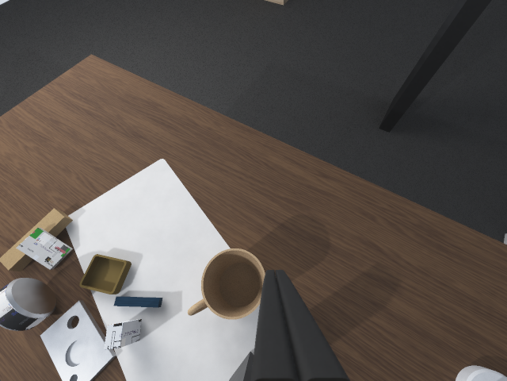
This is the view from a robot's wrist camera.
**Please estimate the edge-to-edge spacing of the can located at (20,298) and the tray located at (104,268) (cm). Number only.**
5.2

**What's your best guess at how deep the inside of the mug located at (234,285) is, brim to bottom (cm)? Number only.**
8.7

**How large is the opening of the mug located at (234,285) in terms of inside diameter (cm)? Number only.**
9.3

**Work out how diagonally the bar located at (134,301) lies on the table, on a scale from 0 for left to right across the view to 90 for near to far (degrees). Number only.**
1

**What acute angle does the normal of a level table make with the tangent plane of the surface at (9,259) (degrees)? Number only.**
90

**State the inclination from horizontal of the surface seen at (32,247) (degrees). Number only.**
22

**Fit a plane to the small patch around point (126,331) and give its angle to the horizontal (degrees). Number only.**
89

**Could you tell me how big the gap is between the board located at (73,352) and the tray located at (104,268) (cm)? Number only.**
2.2

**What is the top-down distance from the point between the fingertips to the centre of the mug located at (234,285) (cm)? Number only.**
5.5

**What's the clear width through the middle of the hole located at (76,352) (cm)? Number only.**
3.7

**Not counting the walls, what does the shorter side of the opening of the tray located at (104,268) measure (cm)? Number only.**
5.4

